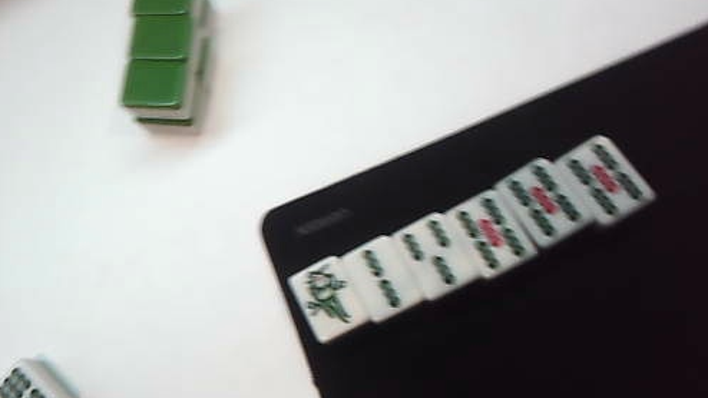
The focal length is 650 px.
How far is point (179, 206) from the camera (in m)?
0.45
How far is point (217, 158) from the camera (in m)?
0.45
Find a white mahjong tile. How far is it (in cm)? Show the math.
Position in the image: (330, 304)
Edges: (311, 266), (345, 332)
Size in pixels = √((345 − 311)² + (332 − 266)²) = 74 px
True size ≈ 4.4 cm
Depth = focal length × true size ÷ size in pixels = 650 × 4.4 ÷ 74 = 38.6 cm
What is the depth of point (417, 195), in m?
0.41
